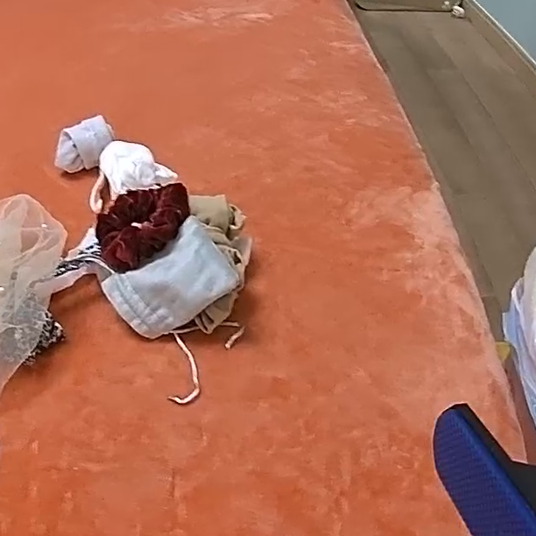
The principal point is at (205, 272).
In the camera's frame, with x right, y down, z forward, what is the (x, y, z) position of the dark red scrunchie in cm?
(-5.3, -2.3, 42.1)
